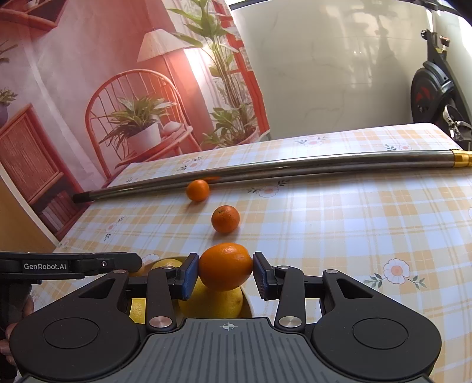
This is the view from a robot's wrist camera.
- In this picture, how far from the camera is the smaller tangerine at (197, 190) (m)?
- 0.359 m
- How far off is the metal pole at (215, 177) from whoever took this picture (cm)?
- 38.1 cm
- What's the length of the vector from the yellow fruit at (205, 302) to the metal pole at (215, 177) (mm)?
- 249 mm
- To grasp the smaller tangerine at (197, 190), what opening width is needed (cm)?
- 4.0 cm
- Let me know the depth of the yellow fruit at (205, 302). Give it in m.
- 0.168 m
